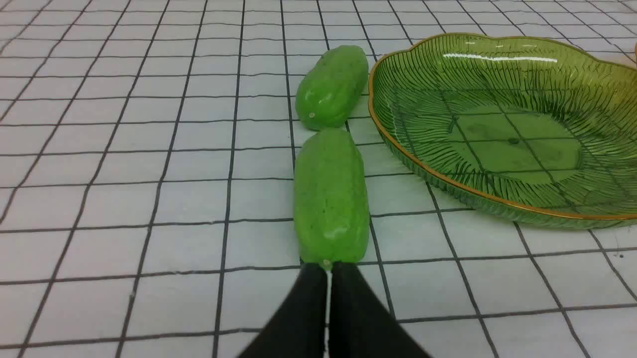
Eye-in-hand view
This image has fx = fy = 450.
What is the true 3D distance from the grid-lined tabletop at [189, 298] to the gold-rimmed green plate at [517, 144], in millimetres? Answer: About 279mm.
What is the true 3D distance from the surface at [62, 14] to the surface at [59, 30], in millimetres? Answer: About 41mm.
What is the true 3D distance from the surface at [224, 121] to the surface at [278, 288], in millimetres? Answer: About 169mm.
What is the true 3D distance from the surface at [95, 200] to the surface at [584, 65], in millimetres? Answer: About 404mm.
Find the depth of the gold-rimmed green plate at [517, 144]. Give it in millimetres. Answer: About 368mm.
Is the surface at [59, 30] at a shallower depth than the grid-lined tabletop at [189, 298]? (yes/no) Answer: No.
